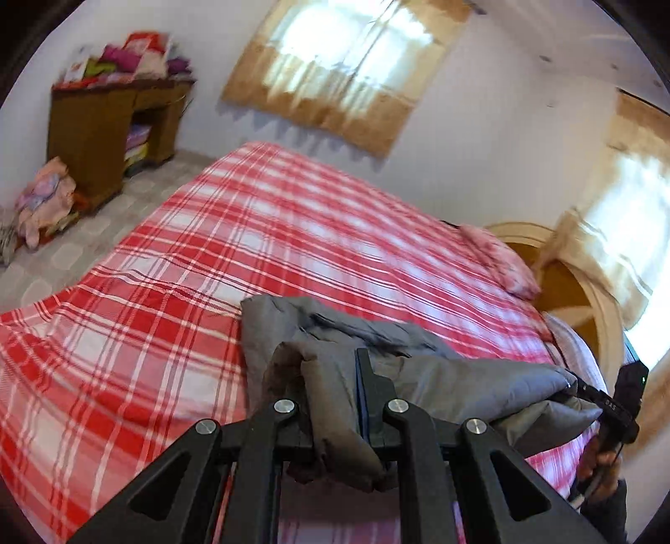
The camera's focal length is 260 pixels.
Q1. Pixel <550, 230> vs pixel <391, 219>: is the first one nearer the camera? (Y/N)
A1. N

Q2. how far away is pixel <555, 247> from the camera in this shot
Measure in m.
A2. 1.19

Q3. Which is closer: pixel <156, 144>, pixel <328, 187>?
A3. pixel <328, 187>

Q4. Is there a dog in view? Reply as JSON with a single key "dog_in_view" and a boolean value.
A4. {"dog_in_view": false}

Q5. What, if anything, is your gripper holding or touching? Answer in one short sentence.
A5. My gripper is touching a crumpled piece of grey fabric.

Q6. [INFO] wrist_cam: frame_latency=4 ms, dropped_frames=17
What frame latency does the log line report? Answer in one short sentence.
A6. The log line reports a frame latency of 4 ms.

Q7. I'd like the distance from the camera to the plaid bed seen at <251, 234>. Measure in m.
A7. 0.51

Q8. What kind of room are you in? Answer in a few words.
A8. A bedroom.

